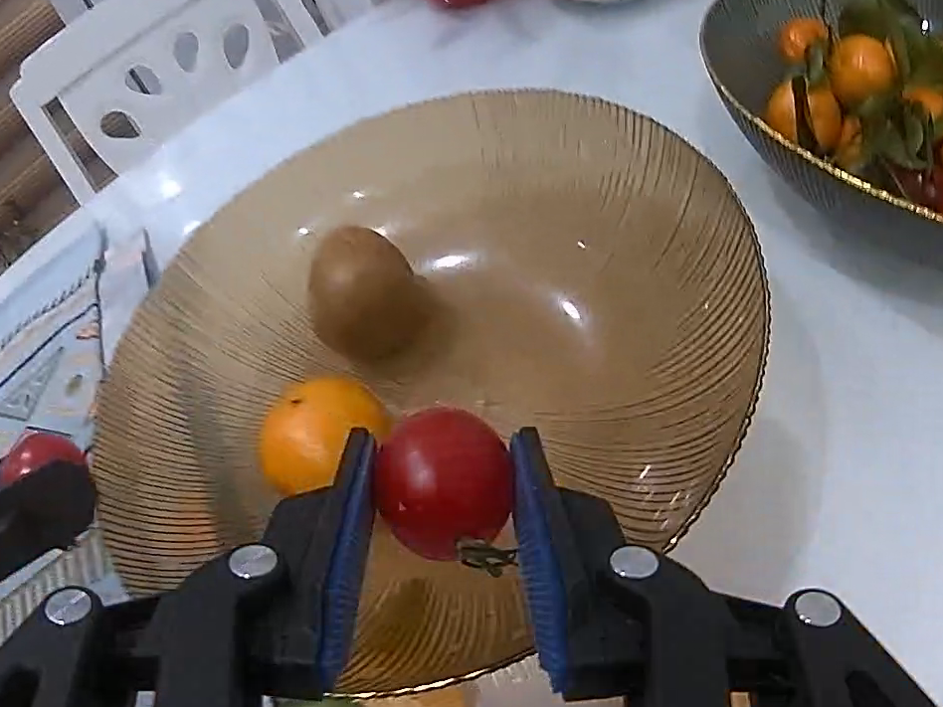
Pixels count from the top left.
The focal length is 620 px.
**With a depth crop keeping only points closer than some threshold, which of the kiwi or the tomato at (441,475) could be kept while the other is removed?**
The tomato.

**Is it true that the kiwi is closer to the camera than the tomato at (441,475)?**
No.

